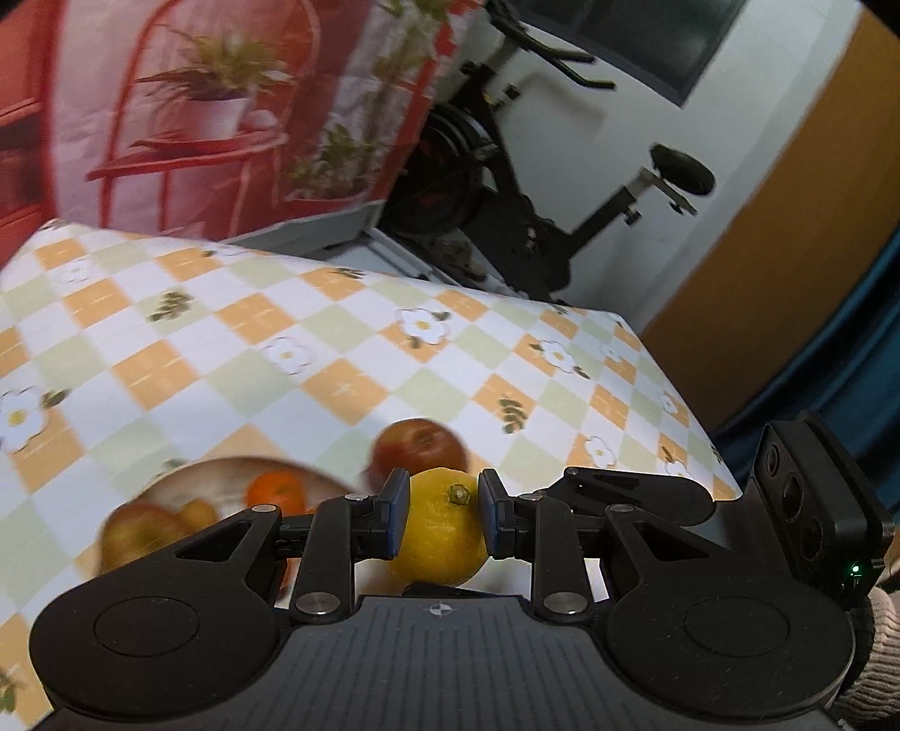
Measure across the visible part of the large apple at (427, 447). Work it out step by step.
Physical span: about 5.9 cm
Edges: (371, 460), (459, 440)
Apparent span = sqrt((459 - 371)^2 + (460 - 440)^2) = 90 px
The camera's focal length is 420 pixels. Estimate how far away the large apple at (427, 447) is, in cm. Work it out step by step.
Depth = focal length * physical span / apparent span = 420 * 5.9 / 90 = 27.5 cm
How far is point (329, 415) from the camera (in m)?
0.315
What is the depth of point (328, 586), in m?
0.066
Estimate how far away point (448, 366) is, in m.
0.411
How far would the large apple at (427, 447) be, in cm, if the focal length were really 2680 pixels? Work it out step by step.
Depth = focal length * physical span / apparent span = 2680 * 5.9 / 90 = 175.7 cm
